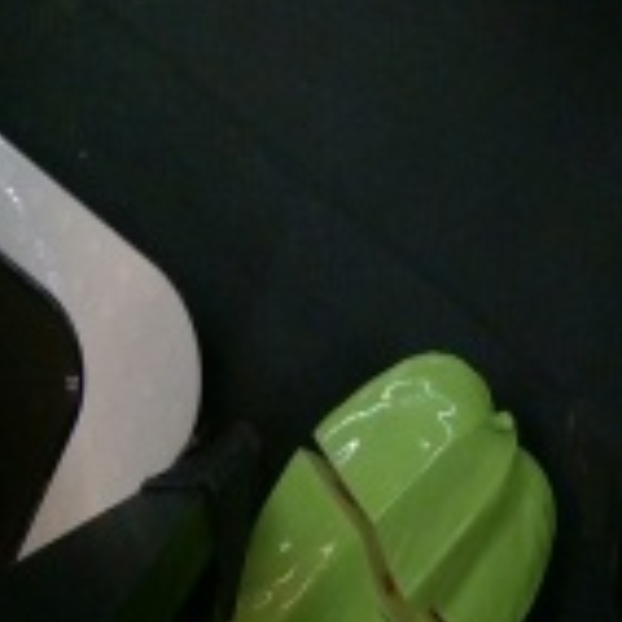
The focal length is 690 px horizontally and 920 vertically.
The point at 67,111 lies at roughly 16.5 cm from the camera.
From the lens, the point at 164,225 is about 16.3 cm away.
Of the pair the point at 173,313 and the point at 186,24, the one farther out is the point at 186,24.
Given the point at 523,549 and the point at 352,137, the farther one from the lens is the point at 352,137.
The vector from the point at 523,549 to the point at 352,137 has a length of 7.7 cm.
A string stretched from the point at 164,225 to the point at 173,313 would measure 2.7 cm.
